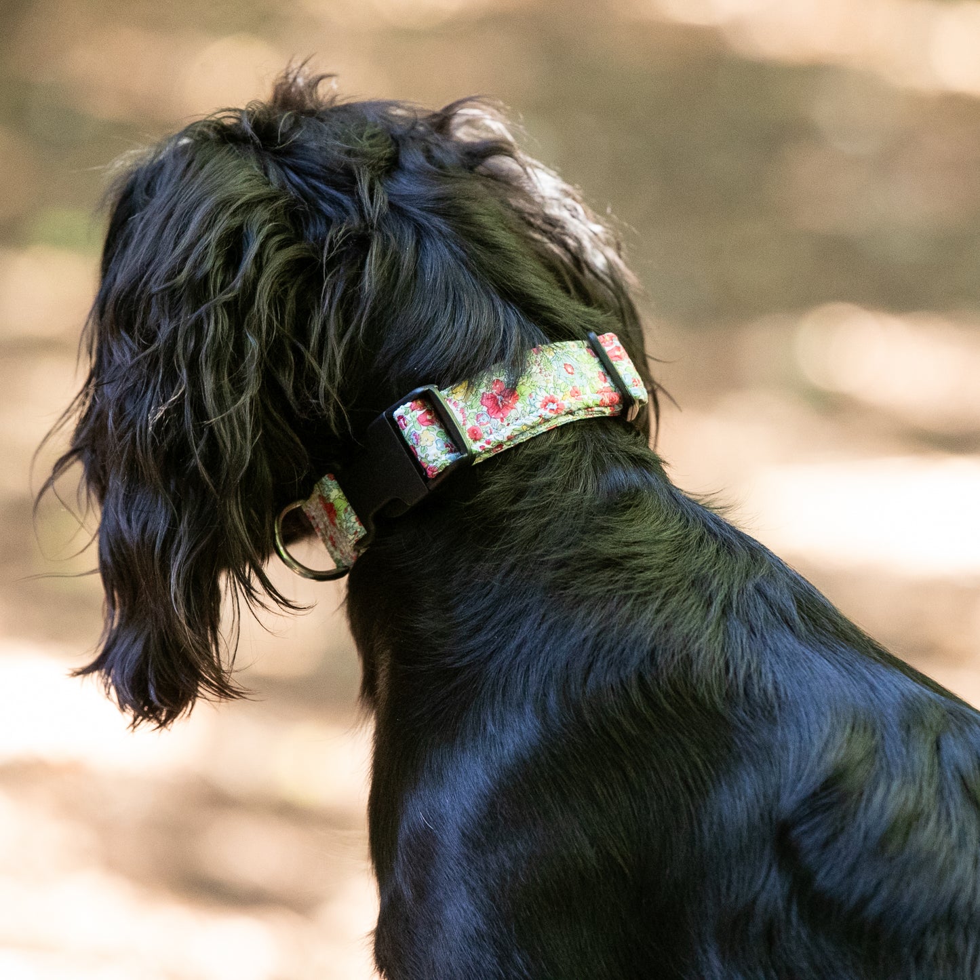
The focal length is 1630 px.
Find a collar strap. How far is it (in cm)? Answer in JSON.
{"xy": [460, 439], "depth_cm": 48.0}
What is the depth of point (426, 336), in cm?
50.0
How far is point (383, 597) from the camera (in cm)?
51.4
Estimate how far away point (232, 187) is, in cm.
50.2
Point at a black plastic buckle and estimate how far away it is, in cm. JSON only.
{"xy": [398, 464], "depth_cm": 48.6}
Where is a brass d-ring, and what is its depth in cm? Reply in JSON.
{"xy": [292, 561], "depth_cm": 52.0}
